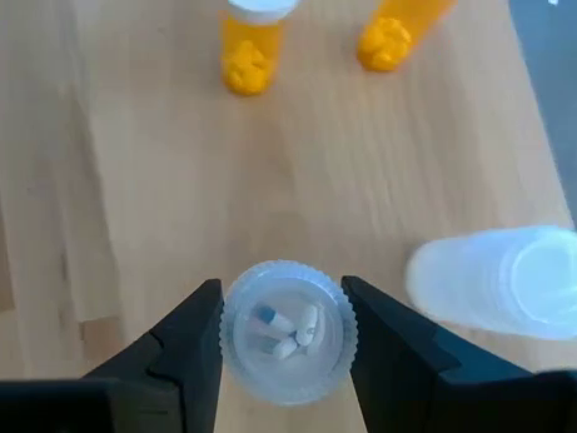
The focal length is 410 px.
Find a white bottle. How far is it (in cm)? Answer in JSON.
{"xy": [506, 282], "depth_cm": 10.9}
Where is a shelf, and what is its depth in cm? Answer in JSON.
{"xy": [13, 188], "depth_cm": 31.4}
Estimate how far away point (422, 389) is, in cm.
6.3
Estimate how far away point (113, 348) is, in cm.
30.4
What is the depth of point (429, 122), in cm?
18.2
